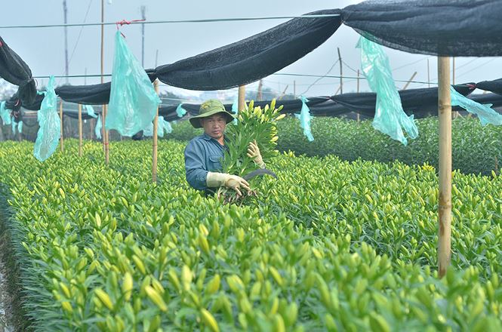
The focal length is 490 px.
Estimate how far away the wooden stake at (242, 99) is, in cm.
539.3
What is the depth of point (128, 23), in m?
5.125
